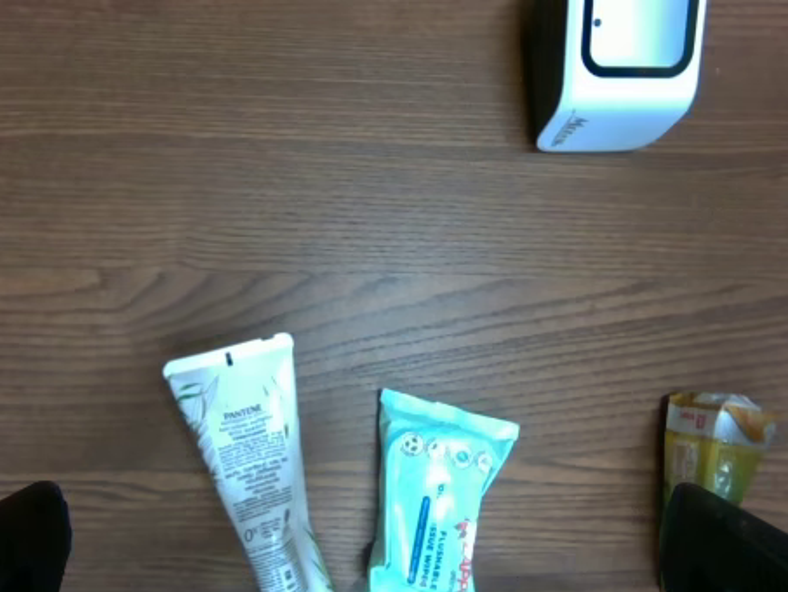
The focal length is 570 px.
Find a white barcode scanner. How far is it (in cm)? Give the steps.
Location: (614, 49)
Edge pixels: (529, 75), (698, 75)
Apparent size = 698 - 529 = 169 px
Real size ≈ 10.2 cm
Depth = focal length · real size / apparent size = 570 · 10.2 / 169 = 34.4 cm
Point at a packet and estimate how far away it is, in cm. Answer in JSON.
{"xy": [719, 436], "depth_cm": 33.3}
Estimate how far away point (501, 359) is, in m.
0.376
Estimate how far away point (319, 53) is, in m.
0.386
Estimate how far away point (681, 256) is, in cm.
40.0
